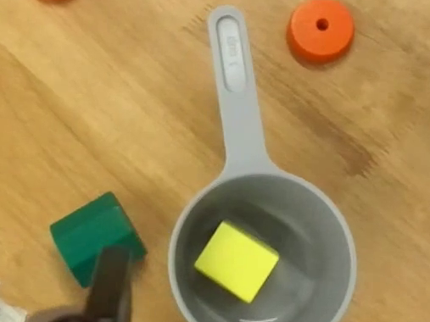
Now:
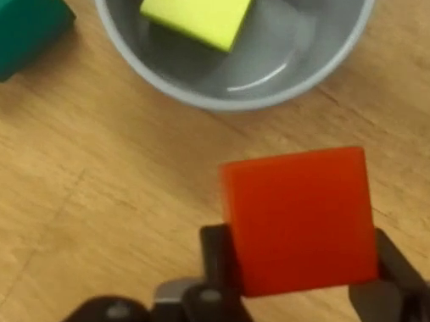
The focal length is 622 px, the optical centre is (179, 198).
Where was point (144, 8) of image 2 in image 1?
[197, 264]
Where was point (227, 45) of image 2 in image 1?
[249, 299]
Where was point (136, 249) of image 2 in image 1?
out of view
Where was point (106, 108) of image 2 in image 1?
[155, 315]
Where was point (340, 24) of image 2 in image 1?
[327, 305]
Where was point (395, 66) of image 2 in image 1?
out of view
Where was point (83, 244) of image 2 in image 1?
out of view
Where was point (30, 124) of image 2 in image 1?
hidden
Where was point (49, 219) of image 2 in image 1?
out of view
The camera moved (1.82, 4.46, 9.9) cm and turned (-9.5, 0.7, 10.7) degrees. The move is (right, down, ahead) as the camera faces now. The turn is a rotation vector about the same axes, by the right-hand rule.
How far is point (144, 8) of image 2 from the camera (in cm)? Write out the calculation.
Match in image 1: (197, 264)
Lens distortion: small
Without the rotation = (197, 264) rotated by (9.5, -0.7, -10.7) degrees = (192, 157)
Shift in y = 157 - 8 = 149 px
Pixels from centre = 157 - 198 = -41 px
Depth = (focal length * move down - pixels from centre * move ahead) / shift = (622 * 4.46 - (-41) * 9.9) / 149 = (2774.12 - (-405.9)) / 149 = 3180.02 / 149 = 21.3 cm
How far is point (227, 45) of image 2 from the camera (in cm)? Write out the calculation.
Match in image 1: (249, 299)
Lens distortion: small
Without the rotation = (249, 299) rotated by (9.5, -0.7, -10.7) degrees = (248, 182)
Shift in y = 182 - 45 = 137 px
Pixels from centre = 182 - 198 = -16 px
Depth = (focal length * move down - pixels from centre * move ahead) / shift = (622 * 4.46 - (-16) * 9.9) / 137 = (2774.12 - (-158.4)) / 137 = 2932.52 / 137 = 21.4 cm
